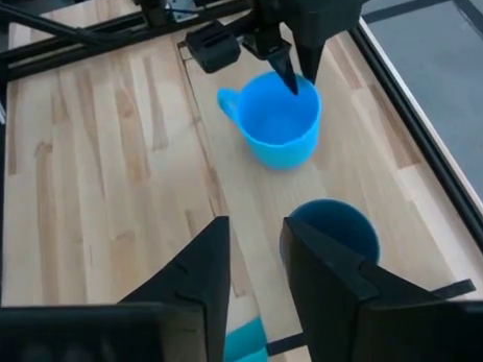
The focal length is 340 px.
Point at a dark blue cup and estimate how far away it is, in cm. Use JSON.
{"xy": [330, 215], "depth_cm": 29.8}
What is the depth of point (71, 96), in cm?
70.1
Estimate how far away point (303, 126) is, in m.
0.369
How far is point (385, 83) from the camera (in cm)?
61.5
